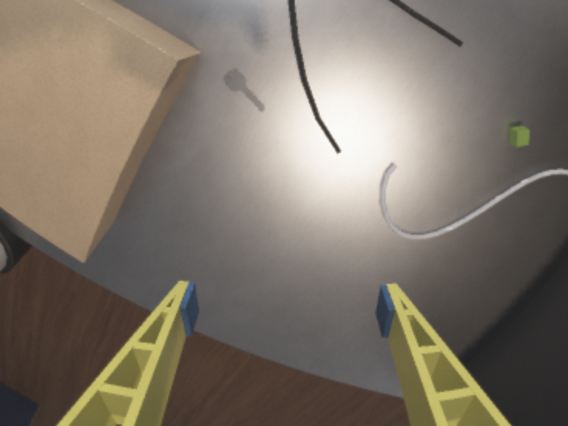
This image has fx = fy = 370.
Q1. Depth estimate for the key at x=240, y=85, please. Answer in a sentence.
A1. The key at x=240, y=85 lies at roughly 34.5 cm from the camera.

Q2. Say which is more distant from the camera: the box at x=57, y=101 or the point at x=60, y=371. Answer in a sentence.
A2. Of the pair the box at x=57, y=101 and the point at x=60, y=371, the one farther out is the point at x=60, y=371.

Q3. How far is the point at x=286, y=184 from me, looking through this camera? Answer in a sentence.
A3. The camera sees the point at x=286, y=184 at a depth of 39.9 cm.

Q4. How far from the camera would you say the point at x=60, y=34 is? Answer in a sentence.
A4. The z-distance from the camera to the point at x=60, y=34 is 24.0 cm.

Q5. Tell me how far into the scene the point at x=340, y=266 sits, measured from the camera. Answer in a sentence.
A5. From the lens, the point at x=340, y=266 is about 45.3 cm away.

